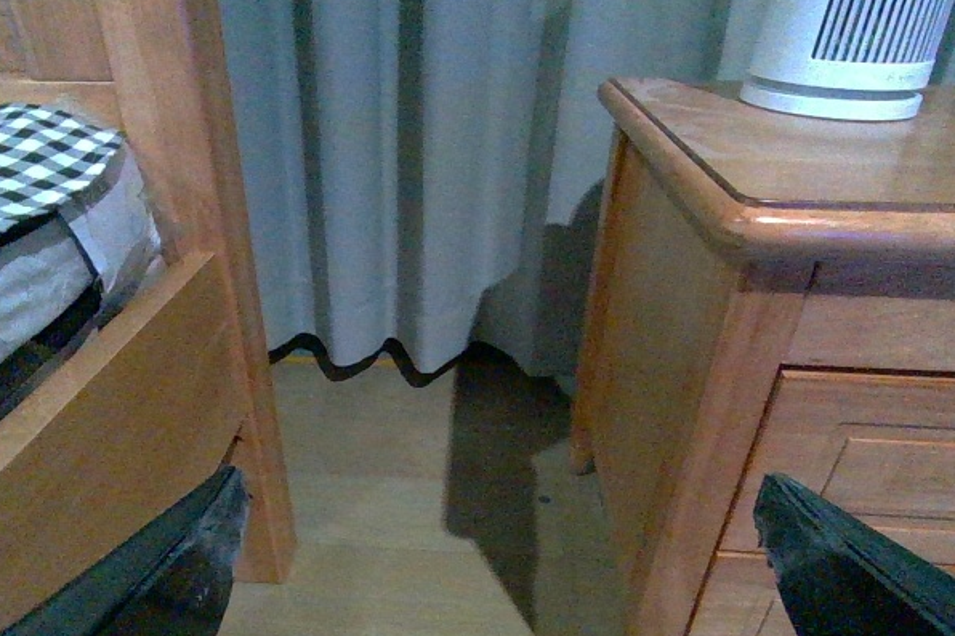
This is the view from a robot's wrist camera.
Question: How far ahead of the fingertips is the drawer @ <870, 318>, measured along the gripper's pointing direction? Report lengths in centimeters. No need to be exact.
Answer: Roughly 22 cm.

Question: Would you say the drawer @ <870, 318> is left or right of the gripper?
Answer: Right.

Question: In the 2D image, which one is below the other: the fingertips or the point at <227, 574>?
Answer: The point at <227, 574>.

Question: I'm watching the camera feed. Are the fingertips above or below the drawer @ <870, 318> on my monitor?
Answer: Below.

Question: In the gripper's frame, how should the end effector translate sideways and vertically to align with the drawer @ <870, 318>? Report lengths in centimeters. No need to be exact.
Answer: Right 22 cm / down 8 cm.

